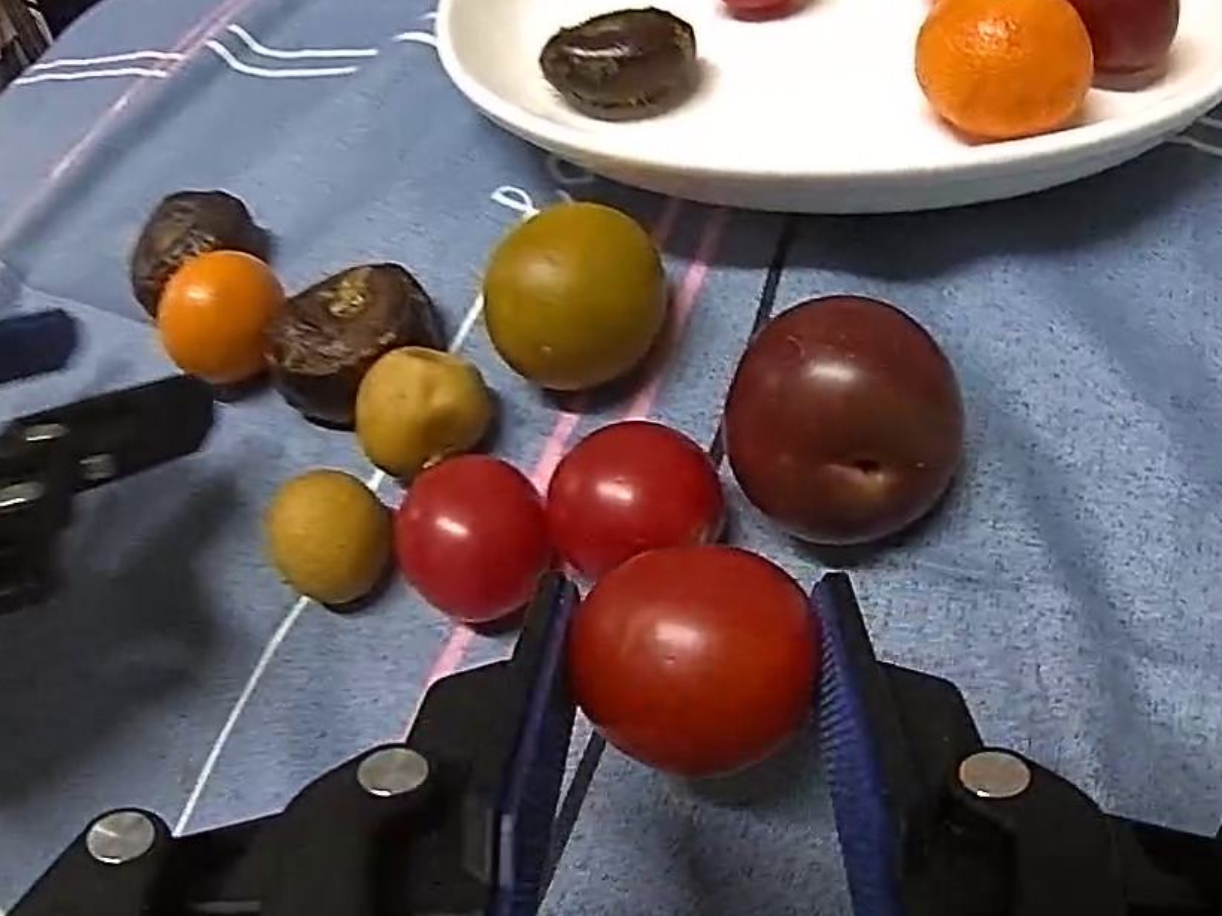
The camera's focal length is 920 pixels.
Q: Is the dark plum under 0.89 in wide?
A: No.
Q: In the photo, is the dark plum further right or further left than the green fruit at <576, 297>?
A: Right.
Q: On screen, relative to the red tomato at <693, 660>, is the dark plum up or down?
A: Up.
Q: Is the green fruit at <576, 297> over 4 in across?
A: No.
